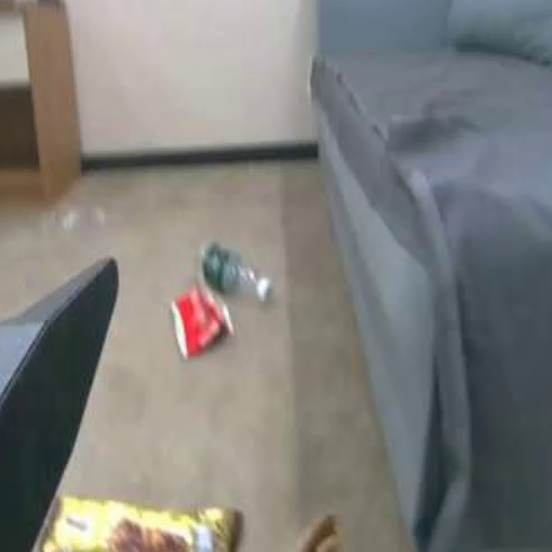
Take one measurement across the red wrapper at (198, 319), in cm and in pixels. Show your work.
Actual span ≈ 8.9 cm
Edge pixels: (176, 334), (221, 304)
Span in pixels = sqrt((221 - 176)^2 + (334 - 304)^2) = 54 px
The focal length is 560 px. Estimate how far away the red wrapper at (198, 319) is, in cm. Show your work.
Distance from the camera = focal length * actual span / span in pixels = 560 * 8.9 / 54 = 92.3 cm
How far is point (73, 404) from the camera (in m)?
0.103
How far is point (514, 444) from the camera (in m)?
0.401
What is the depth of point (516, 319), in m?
0.389
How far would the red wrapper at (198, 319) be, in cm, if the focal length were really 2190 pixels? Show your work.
Distance from the camera = focal length * actual span / span in pixels = 2190 * 8.9 / 54 = 360.9 cm
